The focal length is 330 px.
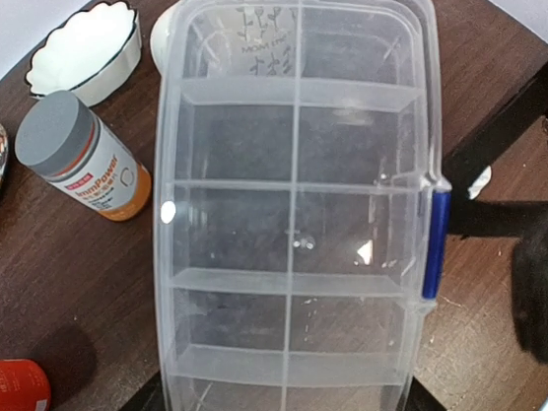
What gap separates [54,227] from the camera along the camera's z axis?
25.7 centimetres

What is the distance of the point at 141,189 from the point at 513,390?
0.32 metres

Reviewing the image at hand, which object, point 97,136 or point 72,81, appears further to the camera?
point 72,81

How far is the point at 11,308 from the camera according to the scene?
0.23 metres

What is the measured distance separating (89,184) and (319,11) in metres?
0.17

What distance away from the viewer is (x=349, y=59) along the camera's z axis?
0.273 feet

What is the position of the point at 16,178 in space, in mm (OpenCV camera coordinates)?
(-276, -31, 282)

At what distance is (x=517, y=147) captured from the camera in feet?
0.79

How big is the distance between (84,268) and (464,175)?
27.0 centimetres

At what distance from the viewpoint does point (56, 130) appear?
0.512ft

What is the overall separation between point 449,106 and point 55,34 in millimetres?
426

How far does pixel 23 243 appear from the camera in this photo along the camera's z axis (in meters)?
0.26

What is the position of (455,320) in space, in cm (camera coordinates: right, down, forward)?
(12.9, 8.1, 20.2)

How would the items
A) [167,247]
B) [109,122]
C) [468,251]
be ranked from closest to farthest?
[167,247] < [468,251] < [109,122]

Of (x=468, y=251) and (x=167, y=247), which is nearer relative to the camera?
(x=167, y=247)

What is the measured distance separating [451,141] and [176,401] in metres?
0.27

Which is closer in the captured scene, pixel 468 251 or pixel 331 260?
pixel 331 260

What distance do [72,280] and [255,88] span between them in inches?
9.66

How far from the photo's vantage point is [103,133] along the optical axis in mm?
185

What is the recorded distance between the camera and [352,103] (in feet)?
0.26

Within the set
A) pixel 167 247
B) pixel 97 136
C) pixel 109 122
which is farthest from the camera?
pixel 109 122

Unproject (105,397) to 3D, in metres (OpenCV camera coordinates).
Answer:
(-0.131, 0.146, 0.204)

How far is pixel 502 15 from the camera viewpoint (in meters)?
0.30
